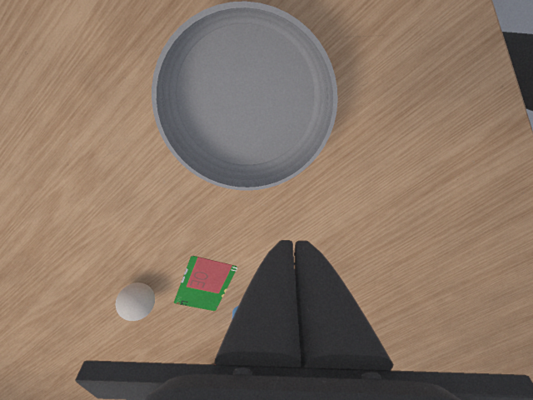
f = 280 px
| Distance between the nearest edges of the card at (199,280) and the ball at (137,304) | 2.6 cm |
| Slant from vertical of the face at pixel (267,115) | 90 deg |
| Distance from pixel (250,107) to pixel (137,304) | 23.2 cm |
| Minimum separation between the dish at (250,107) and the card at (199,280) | 11.3 cm |
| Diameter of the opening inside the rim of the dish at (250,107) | 12.2 cm |
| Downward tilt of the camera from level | 56 deg |
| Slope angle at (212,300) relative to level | 0 deg |
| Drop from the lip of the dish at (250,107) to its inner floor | 2.4 cm |
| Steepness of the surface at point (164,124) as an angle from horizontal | 81 deg |
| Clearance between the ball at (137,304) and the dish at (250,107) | 16.3 cm |
